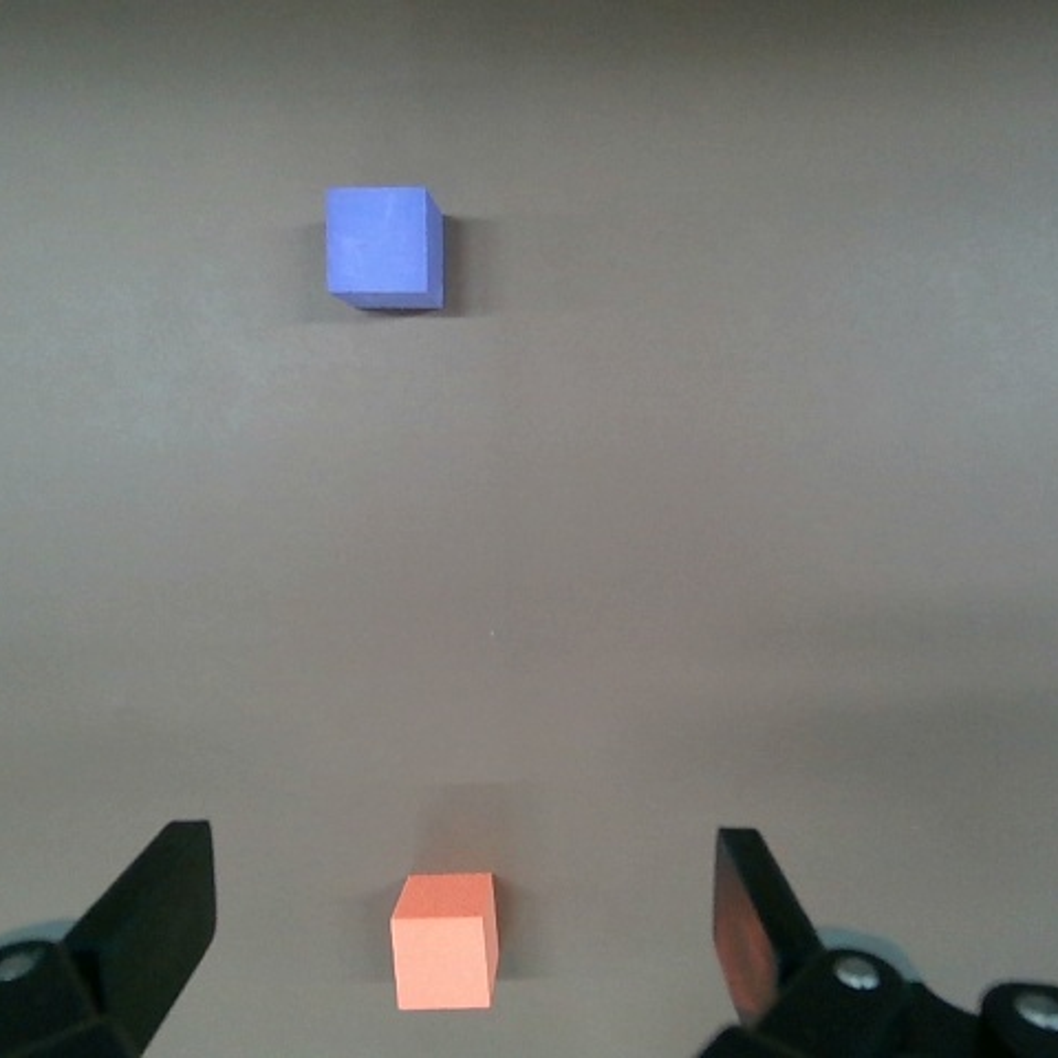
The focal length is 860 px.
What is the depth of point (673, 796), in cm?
59.1
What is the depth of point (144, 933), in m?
0.12
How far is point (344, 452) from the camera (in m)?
0.57
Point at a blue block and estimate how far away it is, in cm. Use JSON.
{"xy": [382, 230], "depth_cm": 49.9}
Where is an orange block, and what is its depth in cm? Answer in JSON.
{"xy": [446, 913], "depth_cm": 55.7}
